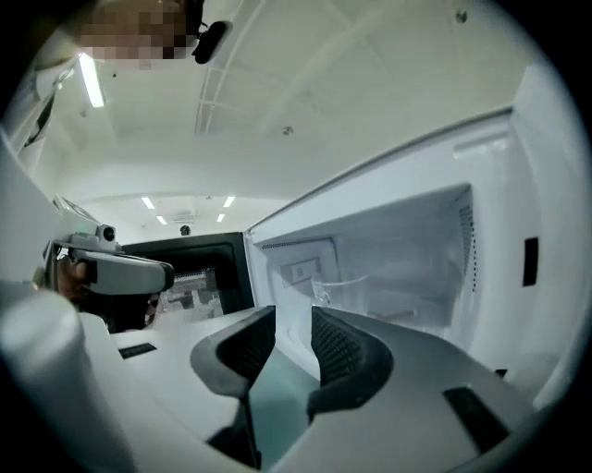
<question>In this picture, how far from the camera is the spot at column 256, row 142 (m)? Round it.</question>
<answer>Roughly 2.70 m.</answer>
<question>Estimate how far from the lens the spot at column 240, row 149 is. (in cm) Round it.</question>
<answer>Looks like 252 cm.</answer>
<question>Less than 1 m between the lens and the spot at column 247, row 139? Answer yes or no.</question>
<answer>no</answer>
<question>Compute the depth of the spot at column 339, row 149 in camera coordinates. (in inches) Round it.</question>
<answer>Its depth is about 135 in.</answer>
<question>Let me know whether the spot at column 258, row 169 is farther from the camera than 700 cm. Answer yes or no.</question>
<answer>no</answer>
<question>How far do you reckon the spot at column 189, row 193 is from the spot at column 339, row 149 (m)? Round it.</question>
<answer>3.77 m</answer>
